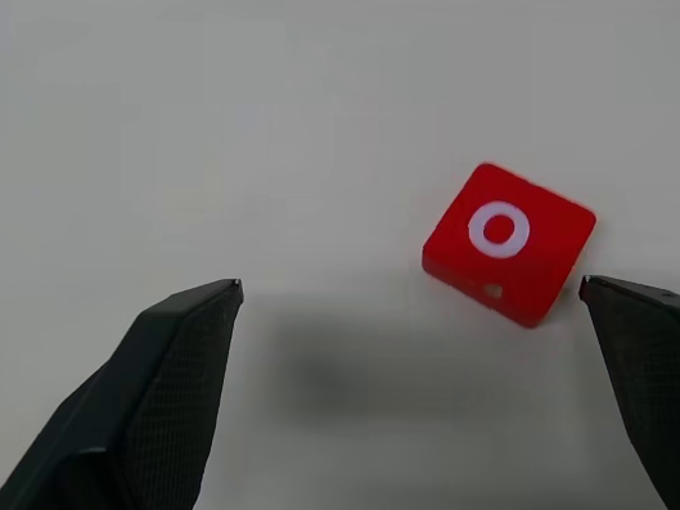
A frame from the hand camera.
Question: What distance separates the spot at pixel x=496, y=231 from the camera (meters)? No need to be exact.
Answer: 0.12 m

Question: What distance separates the spot at pixel x=567, y=243 from the camera (meters)? No need to be exact.
Answer: 0.12 m

Question: What distance separates the spot at pixel x=530, y=425 from the camera (meters)? No need to be exact.
Answer: 0.11 m

Question: What distance separates the spot at pixel x=172, y=496 from the camera (meters)? No need to be exact.
Answer: 0.07 m

